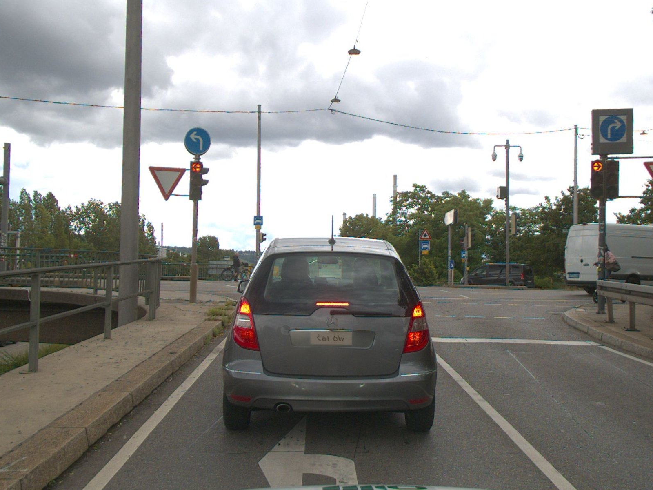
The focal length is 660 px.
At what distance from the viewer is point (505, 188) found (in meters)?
29.2

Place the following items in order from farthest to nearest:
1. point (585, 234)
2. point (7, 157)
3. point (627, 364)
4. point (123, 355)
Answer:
1. point (7, 157)
2. point (585, 234)
3. point (627, 364)
4. point (123, 355)

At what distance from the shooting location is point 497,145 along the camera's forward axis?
2947 cm

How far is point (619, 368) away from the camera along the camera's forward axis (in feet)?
28.4

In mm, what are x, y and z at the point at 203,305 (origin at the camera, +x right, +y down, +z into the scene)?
(-2731, 1283, 14723)

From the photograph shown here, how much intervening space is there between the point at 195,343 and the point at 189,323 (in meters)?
2.47

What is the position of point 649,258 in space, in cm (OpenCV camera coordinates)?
(1225, 49, 2479)

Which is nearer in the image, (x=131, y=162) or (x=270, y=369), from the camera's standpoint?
(x=270, y=369)

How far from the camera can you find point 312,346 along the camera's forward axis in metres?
5.04

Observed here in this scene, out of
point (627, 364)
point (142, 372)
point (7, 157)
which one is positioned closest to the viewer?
point (142, 372)

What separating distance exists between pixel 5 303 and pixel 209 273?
23.7 metres

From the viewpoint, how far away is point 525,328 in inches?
511

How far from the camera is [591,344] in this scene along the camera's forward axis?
11053 mm

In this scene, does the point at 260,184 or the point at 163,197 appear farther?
the point at 260,184

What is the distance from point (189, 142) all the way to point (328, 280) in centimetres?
880

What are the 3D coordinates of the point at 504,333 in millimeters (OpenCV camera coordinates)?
(3262, 1549, 12043)

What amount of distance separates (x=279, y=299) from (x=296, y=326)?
1.03ft

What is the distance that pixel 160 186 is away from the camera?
15057 millimetres

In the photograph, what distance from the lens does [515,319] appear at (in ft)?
48.7

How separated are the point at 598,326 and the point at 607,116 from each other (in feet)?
17.8

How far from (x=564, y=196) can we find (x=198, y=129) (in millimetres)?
40064

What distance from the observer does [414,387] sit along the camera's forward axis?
505cm

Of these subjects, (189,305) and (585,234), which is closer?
(189,305)
